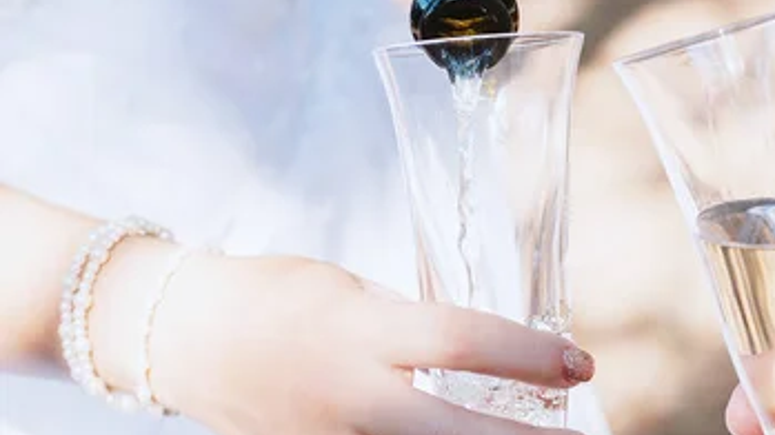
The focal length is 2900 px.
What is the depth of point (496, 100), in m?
0.766
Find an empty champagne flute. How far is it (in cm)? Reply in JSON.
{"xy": [505, 274], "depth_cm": 78.4}
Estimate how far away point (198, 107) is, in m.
0.998
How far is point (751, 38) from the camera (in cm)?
72.8
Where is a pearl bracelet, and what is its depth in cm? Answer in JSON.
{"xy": [83, 311], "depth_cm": 87.2}
